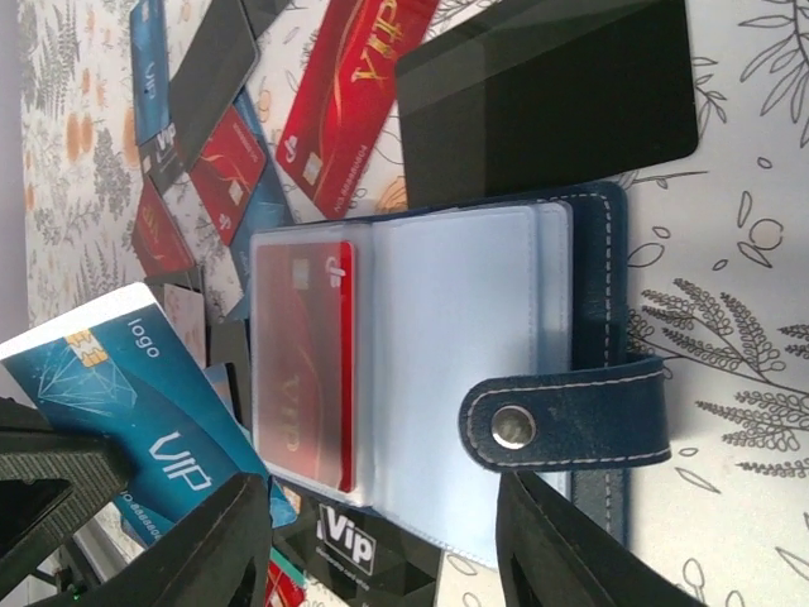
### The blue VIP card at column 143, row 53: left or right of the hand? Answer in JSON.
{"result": "left"}

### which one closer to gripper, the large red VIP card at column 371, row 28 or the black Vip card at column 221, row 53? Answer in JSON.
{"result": "large red VIP card"}

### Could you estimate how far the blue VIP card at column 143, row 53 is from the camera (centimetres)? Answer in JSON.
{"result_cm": 32.9}

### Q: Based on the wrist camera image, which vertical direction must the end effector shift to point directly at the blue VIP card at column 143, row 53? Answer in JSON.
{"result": "up"}

